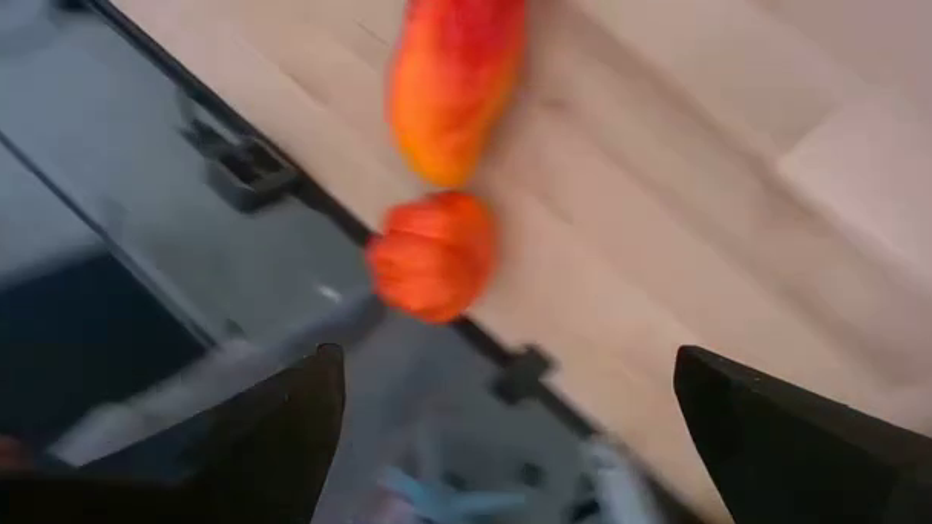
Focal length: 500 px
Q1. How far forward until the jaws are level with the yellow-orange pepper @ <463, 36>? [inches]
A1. roughly 6.1 inches

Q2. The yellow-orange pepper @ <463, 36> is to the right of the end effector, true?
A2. no

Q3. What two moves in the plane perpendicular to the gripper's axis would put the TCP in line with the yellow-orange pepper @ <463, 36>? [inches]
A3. 0.6 inches to the left / 3.2 inches up

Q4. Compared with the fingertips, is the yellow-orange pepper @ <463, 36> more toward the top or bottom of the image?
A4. top

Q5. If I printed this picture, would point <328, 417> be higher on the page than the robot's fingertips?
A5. no

